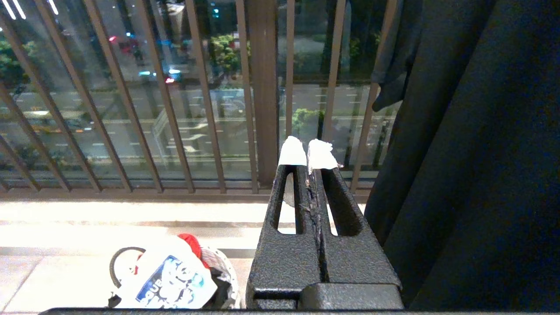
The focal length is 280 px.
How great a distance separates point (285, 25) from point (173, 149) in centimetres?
64.5

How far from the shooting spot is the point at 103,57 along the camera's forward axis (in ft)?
2.82

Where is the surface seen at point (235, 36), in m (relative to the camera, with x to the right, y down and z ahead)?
(-0.135, -0.351, 0.801)

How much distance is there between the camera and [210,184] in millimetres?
1180

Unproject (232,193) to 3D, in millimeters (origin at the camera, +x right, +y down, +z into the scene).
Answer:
(-206, 147, 1176)

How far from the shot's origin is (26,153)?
114.5cm

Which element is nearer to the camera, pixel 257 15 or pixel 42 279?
pixel 257 15

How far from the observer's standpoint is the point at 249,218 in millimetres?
1123

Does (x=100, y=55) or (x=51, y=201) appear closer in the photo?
(x=100, y=55)

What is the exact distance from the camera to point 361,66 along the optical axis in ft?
2.75

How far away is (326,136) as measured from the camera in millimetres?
1016

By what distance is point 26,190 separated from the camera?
1255 millimetres

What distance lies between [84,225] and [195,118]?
78.1 centimetres

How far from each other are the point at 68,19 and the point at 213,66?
0.42 meters

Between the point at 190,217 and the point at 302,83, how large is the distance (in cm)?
69.5

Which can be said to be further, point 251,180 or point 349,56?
point 251,180

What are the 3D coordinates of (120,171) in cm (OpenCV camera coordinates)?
(-67.6, 5.5, 116.2)

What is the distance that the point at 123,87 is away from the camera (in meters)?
0.92

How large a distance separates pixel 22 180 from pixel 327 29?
1.46 metres

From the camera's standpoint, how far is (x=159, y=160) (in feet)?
3.77

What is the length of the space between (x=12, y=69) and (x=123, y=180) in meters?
0.51
